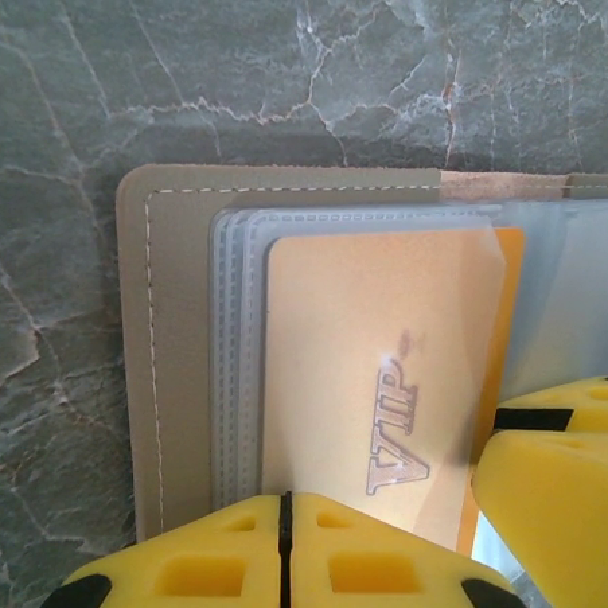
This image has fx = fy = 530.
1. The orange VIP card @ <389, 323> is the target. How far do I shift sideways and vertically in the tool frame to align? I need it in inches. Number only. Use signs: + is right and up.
(+0.7, +1.2)
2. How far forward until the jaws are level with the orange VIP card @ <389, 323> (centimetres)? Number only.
1.6
